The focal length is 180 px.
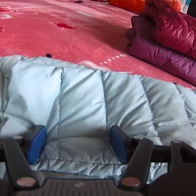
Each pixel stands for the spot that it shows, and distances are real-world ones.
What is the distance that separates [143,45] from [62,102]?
0.258 meters

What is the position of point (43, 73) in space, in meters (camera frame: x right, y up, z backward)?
(-0.048, 0.022, -0.151)

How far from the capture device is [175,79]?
345mm

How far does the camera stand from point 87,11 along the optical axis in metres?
0.701

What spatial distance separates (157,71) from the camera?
13.57 inches

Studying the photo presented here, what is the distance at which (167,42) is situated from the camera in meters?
0.317

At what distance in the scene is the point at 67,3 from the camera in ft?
2.650

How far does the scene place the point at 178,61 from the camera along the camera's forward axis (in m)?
0.339

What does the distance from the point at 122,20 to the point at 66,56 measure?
561 millimetres

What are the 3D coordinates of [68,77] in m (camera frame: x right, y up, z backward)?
(-0.027, 0.018, -0.160)

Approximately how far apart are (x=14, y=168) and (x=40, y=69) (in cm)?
10.4

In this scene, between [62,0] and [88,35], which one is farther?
[62,0]

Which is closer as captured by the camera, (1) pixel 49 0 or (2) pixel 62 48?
(2) pixel 62 48

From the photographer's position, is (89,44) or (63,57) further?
(89,44)

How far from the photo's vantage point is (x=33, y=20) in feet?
1.374

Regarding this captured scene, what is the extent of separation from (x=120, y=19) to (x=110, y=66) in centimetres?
55.9

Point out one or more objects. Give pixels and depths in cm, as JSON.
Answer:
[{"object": "pale blue quilted jacket", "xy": [92, 97], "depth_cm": 15.5}, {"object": "pink bed", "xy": [44, 28], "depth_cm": 37.8}]

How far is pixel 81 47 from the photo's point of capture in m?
0.337
